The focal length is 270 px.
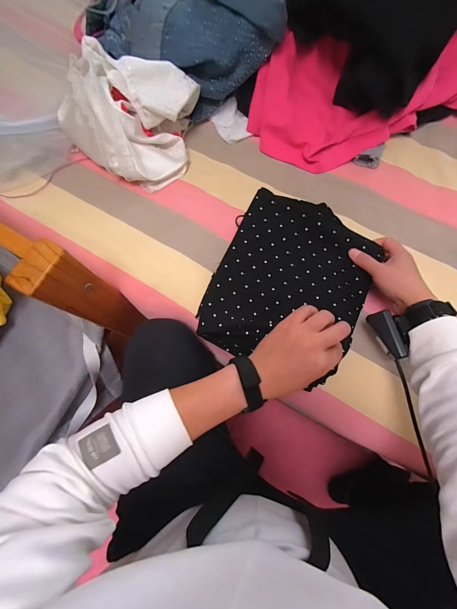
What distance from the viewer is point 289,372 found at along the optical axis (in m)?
0.33

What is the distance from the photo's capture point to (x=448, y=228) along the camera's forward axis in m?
0.48

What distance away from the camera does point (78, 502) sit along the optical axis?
24.6cm

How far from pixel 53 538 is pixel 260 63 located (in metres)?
0.72

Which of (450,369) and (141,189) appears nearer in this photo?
(450,369)

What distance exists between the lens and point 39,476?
246mm

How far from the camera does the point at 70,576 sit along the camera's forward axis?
214 mm

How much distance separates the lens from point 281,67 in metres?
0.51

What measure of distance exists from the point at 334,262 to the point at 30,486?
18.39 inches

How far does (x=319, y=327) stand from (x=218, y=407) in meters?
0.16

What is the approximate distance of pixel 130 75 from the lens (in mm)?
492

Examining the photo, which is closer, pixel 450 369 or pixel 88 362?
pixel 450 369

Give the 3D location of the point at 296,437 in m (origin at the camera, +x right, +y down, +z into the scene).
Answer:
(0.199, 0.386, 0.797)

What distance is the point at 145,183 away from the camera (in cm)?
55.3

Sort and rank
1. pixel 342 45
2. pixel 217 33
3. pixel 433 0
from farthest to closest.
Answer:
pixel 342 45 → pixel 217 33 → pixel 433 0

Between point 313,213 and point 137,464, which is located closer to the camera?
point 137,464

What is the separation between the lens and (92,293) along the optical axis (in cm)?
43.2

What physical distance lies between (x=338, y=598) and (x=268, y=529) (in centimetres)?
9.0

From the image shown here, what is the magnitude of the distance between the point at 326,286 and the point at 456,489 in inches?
10.84

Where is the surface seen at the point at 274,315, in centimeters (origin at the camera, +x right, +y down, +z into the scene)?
(7.1, 1.7, 42.5)

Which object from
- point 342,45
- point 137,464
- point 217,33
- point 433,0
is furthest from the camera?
point 342,45

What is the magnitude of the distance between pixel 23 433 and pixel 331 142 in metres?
0.80

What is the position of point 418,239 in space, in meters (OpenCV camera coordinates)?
(0.349, -0.119, 0.505)
